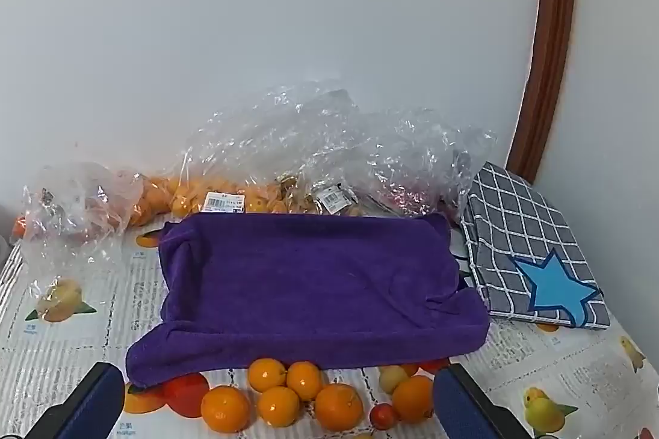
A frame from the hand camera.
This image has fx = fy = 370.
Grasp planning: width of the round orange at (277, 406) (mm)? Just about 35mm.
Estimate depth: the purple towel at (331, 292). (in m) 0.424m from the camera.
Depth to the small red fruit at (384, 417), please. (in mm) Maybe 286mm.
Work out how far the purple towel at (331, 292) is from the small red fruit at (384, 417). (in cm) ~17.1cm
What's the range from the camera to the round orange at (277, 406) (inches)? Estimated at 11.1in.
